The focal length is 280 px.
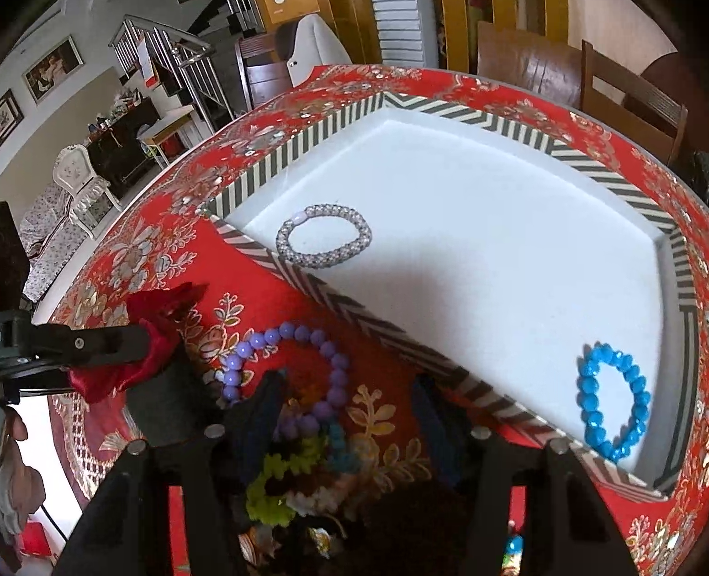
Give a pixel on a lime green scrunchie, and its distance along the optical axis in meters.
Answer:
(275,481), 0.089 meters

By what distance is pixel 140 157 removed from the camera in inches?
86.86

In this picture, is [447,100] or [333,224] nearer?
[333,224]

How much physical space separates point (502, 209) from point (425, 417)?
156 mm

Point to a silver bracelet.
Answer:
(324, 242)

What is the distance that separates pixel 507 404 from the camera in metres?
0.090

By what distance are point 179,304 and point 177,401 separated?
84mm

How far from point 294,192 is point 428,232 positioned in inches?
4.47

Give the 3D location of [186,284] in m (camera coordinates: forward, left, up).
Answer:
(0.177, 0.122, 0.004)

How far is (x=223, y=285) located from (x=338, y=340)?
0.307ft

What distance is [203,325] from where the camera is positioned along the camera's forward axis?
0.529ft

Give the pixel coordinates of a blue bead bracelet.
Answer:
(615, 398)

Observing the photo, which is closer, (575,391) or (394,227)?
(575,391)

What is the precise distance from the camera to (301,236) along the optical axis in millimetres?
185

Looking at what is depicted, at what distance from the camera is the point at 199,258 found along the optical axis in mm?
198

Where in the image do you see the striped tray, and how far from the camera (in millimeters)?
(357, 307), 119 millimeters

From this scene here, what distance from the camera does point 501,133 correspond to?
211 millimetres

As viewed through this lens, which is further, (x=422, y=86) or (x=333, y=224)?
(x=422, y=86)

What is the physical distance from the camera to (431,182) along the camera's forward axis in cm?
20.0

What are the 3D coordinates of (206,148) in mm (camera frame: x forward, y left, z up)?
(338, 218, 213)

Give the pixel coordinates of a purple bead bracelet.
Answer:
(311,358)

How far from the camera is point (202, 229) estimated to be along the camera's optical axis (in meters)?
0.219
